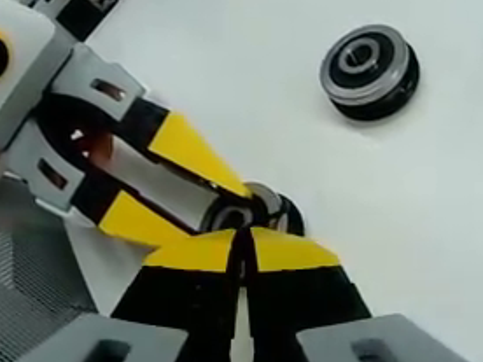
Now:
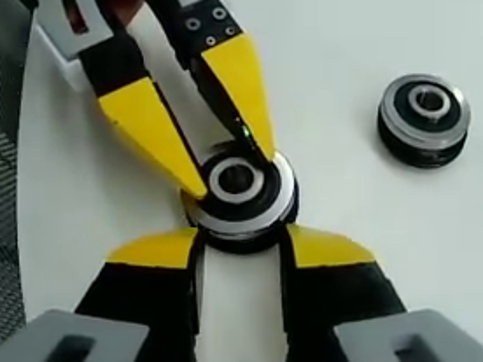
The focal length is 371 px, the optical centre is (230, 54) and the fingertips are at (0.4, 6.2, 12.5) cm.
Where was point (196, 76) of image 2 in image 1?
[164, 165]
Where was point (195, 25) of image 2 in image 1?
[133, 130]
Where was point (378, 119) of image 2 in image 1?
[330, 99]
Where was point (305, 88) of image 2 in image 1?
[263, 112]
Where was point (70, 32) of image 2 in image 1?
[57, 190]
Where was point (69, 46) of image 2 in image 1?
[62, 201]
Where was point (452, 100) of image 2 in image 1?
[380, 40]
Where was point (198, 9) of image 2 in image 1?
[131, 116]
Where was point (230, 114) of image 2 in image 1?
[197, 179]
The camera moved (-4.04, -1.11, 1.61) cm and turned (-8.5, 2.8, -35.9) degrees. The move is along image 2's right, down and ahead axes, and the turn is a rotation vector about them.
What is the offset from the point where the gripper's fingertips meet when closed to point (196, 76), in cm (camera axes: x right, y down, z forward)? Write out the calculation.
In image 1: (164, 165)
Lens distortion: small
With the camera's turn undone = (164, 165) rotated by (8.5, -2.8, 35.9) degrees = (112, 48)
Parallax in x = 112 − 196 = -84 px
Pixels from centre = 112 − 230 = -118 px
Depth = (focal length × move right − pixels from centre × move ahead) / parallax = (371 × (-4.04) − (-118) × 1.61) / (-84) = (-1498.84 − (-189.98)) / (-84) = -1308.86 / (-84) = 15.6 cm
Right of the camera = (x − centre x) × depth / focal length = (196 − 230) × 15.6 / 371 = -1.4 cm
Down from the camera = (y − centre y) × depth / focal length = (76 − 54) × 15.6 / 371 = 0.9 cm
From the fingertips = (right, down, depth) − fingertips = (-1.4, 0.9, 15.6) − (0.4, 6.2, 12.5) = (-1.8, -5.3, 3.1) cm
Would closing now pinch that exact spot? no
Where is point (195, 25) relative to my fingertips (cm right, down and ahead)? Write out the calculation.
In image 1: (133, 130)
Lens distortion: small
With the camera's turn undone = (133, 130) rotated by (8.5, -2.8, 35.9) degrees = (105, 1)
Parallax in x = 105 − 195 = -90 px
Pixels from centre = 105 − 230 = -125 px
Depth = (focal length × move right − pixels from centre × move ahead) / parallax = (371 × (-4.04) − (-125) × 1.61) / (-90) = (-1498.84 − (-201.25)) / (-90) = -1297.59 / (-90) = 14.4 cm
Right of the camera = (x − centre x) × depth / focal length = (195 − 230) × 14.4 / 371 = -1.4 cm
Down from the camera = (y − centre y) × depth / focal length = (25 − 54) × 14.4 / 371 = -1.1 cm
From the fingertips = (right, down, depth) − fingertips = (-1.4, -1.1, 14.4) − (0.4, 6.2, 12.5) = (-1.8, -7.3, 1.9) cm
Would closing now pinch that exact spot? no
